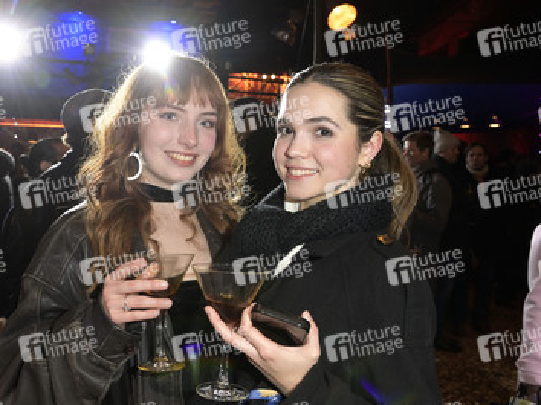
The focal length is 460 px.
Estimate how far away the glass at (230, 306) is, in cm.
60.5
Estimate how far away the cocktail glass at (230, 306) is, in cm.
60.5
